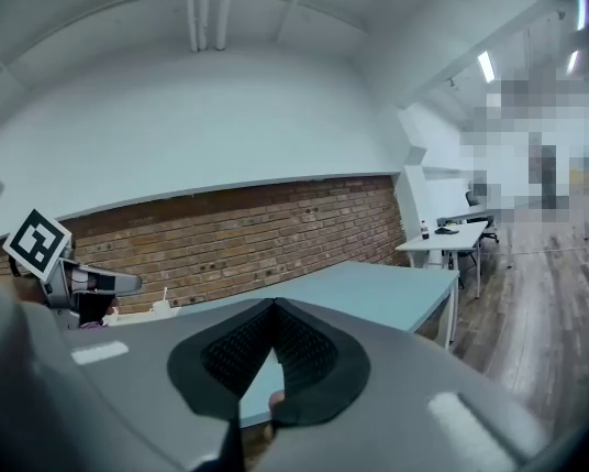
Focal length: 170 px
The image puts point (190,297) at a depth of 85cm.
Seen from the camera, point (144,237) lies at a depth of 76cm.
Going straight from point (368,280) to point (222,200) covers 93cm.
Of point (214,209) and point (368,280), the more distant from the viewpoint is point (214,209).
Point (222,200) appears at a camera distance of 95cm.
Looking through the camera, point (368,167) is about 126cm away.
